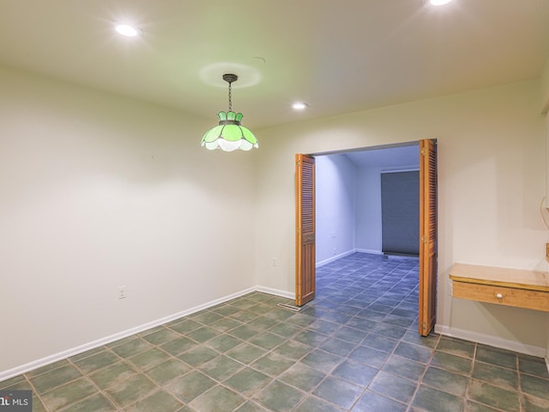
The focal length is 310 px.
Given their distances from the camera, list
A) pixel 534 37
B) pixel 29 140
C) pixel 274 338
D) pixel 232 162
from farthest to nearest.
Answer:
pixel 232 162 > pixel 274 338 > pixel 29 140 > pixel 534 37

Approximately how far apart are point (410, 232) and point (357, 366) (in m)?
5.59

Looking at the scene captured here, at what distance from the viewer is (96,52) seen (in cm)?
240

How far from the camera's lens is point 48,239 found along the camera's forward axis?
9.35 ft

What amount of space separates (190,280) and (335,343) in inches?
79.7

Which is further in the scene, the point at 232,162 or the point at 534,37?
the point at 232,162

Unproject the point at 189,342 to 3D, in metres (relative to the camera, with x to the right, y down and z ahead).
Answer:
(-0.91, 1.45, 3.26)

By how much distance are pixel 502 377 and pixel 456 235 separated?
4.47ft

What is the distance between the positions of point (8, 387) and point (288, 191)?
367 centimetres

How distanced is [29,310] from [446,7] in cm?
398

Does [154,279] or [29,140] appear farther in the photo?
[154,279]

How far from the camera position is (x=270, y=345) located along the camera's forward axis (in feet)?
10.3

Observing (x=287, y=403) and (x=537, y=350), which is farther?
(x=537, y=350)

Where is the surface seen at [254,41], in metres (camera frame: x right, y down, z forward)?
(-0.15, -1.21, 2.26)

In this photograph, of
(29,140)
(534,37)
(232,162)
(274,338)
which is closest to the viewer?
(534,37)

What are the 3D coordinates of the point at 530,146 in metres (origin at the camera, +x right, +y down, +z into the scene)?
(2.47, -0.58, 2.95)

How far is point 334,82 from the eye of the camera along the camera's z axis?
302cm

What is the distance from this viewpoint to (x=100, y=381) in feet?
8.34

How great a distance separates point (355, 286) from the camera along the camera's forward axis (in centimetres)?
528

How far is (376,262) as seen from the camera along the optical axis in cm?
719

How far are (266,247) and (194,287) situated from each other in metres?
1.35

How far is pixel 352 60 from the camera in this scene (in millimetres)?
2548

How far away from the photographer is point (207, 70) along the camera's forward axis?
275 cm
